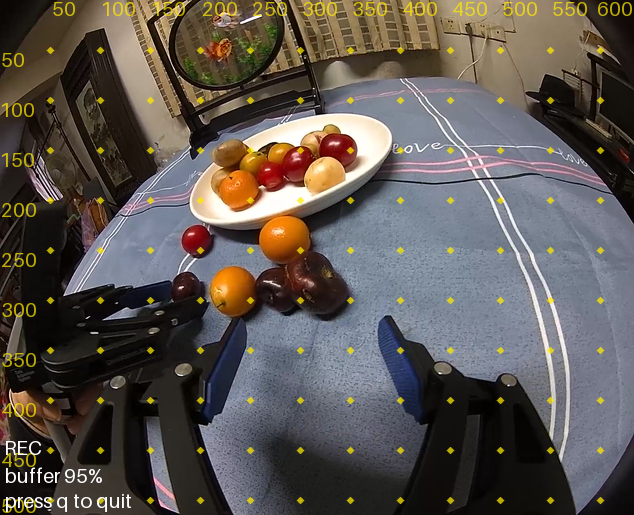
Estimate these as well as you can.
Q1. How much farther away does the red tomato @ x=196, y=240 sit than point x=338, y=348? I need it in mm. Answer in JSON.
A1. {"answer_mm": 91}

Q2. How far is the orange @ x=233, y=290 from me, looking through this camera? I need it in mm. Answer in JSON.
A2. {"answer_mm": 152}

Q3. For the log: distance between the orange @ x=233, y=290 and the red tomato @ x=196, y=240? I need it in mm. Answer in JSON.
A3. {"answer_mm": 107}

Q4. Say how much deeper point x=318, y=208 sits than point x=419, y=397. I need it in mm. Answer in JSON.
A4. {"answer_mm": 136}

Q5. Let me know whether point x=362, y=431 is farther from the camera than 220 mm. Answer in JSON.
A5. {"answer": false}

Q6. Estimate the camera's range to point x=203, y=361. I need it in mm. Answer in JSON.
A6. {"answer_mm": 79}

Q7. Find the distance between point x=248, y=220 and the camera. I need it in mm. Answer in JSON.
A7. {"answer_mm": 193}

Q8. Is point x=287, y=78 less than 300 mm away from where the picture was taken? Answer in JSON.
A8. {"answer": false}

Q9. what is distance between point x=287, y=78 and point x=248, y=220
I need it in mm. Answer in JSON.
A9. {"answer_mm": 463}

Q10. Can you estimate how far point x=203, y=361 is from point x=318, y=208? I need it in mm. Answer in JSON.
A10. {"answer_mm": 152}

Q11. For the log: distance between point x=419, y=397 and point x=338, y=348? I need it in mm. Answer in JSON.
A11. {"answer_mm": 74}

